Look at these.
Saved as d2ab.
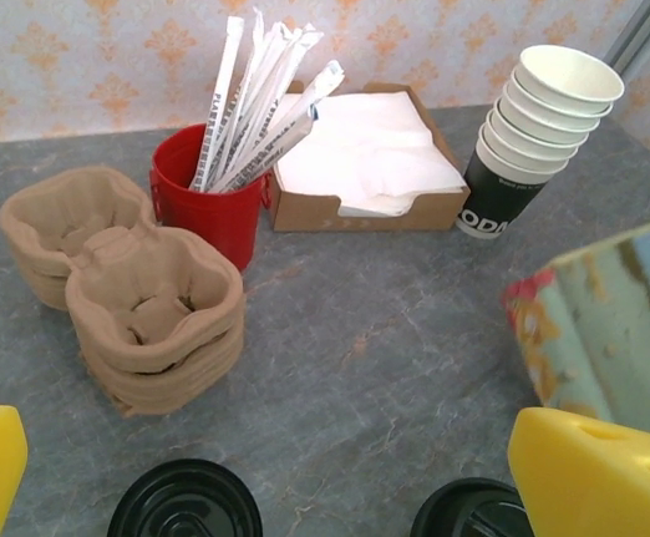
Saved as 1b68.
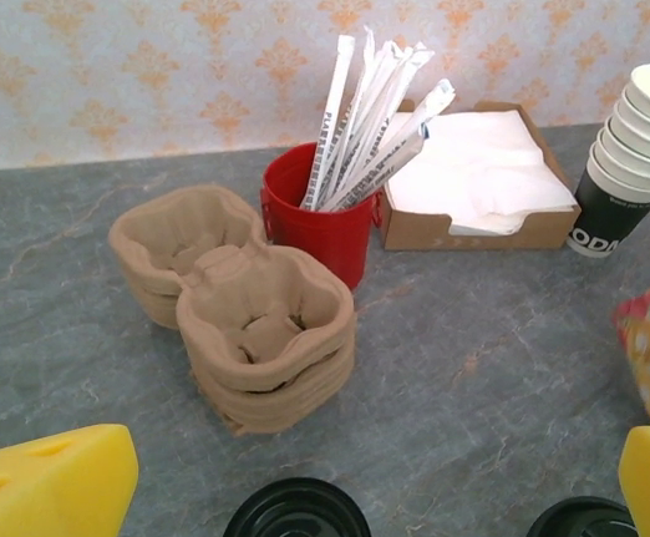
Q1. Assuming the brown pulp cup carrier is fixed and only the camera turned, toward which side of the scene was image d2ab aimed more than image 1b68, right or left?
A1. Right.

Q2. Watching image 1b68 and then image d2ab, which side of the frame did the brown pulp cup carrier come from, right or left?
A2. Right.

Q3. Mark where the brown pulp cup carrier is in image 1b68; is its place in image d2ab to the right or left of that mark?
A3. Left.

